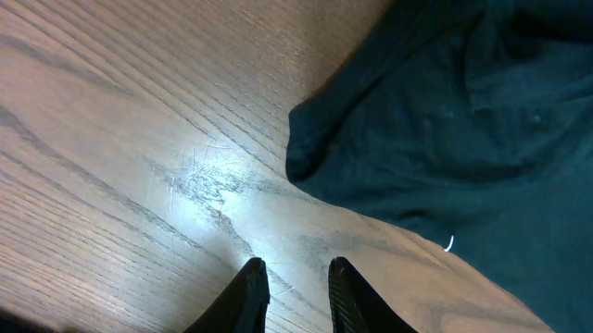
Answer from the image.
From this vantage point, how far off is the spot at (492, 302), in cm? Close to 23.8 cm.
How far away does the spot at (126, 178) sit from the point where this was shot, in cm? Maybe 20.7 cm.
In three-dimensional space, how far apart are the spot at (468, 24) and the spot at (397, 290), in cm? ~19.4 cm
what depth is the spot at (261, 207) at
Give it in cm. Approximately 21.4 cm.
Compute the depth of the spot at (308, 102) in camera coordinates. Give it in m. The spot at (308, 102) sits about 0.197 m away.
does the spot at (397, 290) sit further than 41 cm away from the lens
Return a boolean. false
